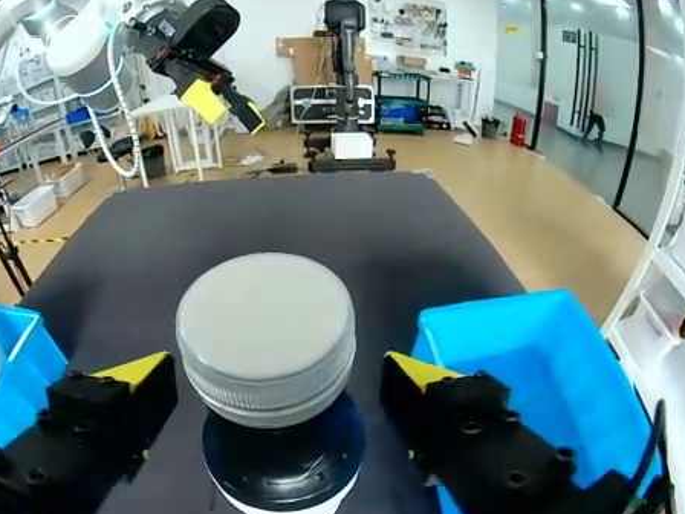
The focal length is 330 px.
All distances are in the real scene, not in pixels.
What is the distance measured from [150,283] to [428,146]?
330.5 cm

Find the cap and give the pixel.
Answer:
(266,331)

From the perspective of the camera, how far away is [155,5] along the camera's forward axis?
9.76 inches

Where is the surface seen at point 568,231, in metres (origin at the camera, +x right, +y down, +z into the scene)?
(1.700, -0.164, 1.981)

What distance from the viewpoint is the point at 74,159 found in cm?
291.5

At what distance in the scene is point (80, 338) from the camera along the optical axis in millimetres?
259

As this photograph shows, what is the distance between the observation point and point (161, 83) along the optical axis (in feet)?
10.105

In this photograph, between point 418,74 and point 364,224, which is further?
point 418,74

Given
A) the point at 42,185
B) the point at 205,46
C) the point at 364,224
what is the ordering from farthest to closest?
the point at 42,185 → the point at 364,224 → the point at 205,46

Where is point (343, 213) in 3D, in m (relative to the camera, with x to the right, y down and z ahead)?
(0.002, -0.068, 0.505)

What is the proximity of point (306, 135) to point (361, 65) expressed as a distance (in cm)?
106.0

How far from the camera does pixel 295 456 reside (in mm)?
85

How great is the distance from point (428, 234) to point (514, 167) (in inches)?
119.58

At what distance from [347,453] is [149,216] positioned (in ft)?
1.697

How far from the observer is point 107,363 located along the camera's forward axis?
245 millimetres

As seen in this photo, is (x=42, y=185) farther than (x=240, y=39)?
No

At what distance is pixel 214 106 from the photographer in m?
0.253

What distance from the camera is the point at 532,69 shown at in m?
3.067
